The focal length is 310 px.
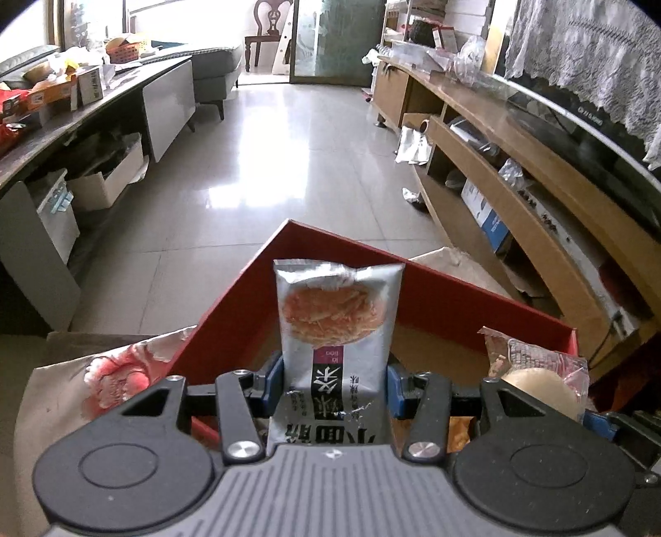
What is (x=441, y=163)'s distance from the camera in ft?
2.466

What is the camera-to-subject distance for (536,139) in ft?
1.519

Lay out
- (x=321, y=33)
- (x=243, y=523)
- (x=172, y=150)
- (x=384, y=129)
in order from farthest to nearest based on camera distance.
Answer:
(x=321, y=33), (x=384, y=129), (x=172, y=150), (x=243, y=523)

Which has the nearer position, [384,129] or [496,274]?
[496,274]

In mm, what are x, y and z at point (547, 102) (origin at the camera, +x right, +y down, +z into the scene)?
(487, -419, 477)

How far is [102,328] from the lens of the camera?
50.3cm

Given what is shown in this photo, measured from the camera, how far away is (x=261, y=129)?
4.056ft

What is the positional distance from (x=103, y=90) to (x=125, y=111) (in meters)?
0.126

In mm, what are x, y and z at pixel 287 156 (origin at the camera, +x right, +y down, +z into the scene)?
(-169, -478, 1058)

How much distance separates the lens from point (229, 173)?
37.11 inches

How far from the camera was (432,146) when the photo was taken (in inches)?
29.22

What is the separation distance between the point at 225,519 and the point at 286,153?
3.875 ft

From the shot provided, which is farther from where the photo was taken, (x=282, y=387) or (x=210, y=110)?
(x=210, y=110)

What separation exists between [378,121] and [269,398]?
1.552 meters

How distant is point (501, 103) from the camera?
670 mm

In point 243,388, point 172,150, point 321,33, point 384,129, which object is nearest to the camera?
point 243,388

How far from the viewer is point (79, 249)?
1.579 feet

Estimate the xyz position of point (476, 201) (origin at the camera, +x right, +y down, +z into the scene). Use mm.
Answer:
(340, -201, 653)

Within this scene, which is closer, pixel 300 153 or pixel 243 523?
pixel 243 523

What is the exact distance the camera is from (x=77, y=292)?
417 millimetres

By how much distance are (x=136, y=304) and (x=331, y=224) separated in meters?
0.520

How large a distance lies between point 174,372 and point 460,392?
157 millimetres

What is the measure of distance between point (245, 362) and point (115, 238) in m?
0.710
